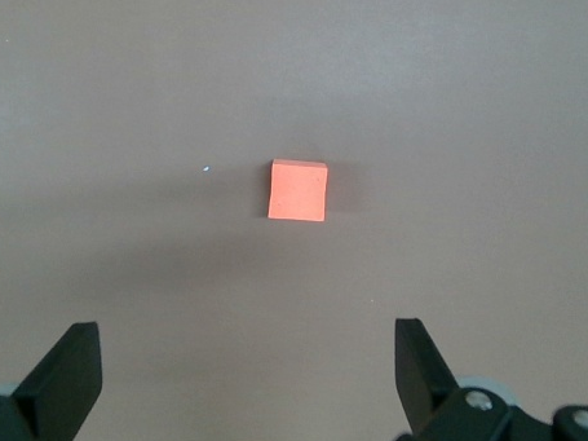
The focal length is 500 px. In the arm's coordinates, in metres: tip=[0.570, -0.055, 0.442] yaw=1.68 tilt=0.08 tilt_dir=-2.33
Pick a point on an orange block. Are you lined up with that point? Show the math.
Orange block: at (299, 182)
Spot straight below the gripper: (286, 180)
Offset right in the picture: about 0.014 m
Offset up in the picture: about -0.004 m
Picture right, in the arm's axes = (cos(yaw), sin(yaw)) = (cos(1.68), sin(1.68)) = (-0.109, 0.994)
Picture up, in the arm's axes = (-sin(yaw), cos(yaw)) = (-0.994, -0.109)
Move = offset right * picture right + offset up * picture up = 0.014 * (-0.109, 0.994) + (-0.004) * (-0.994, -0.109) = (0.002, 0.014) m
Goal = tip + move = (0.570, -0.055) + (0.002, 0.014) = (0.572, -0.041) m
Length of the move = sqrt(0.002^2 + 0.014^2) = 0.014 m
Lined up (within 0.02 m)? 0.014 < 0.02, so yes
